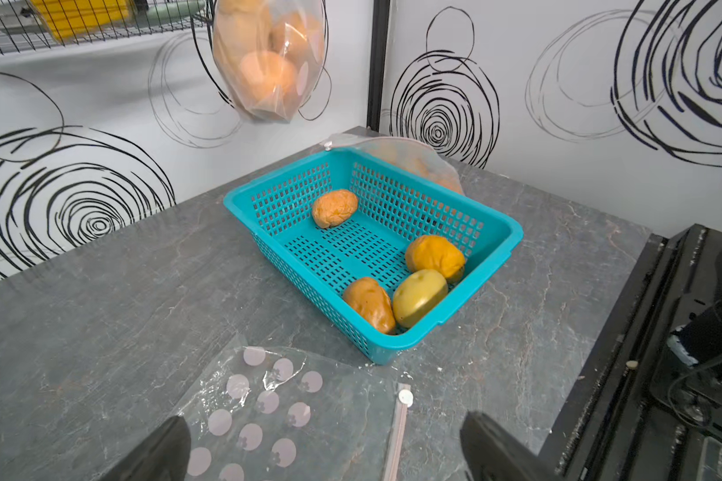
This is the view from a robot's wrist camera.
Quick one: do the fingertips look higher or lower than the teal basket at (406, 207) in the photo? Lower.
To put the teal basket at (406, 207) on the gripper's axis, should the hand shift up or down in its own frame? Down.
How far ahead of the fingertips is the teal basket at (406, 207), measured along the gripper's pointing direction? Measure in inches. 16.4in.
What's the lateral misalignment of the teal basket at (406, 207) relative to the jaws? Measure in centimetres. Right by 13.9cm.
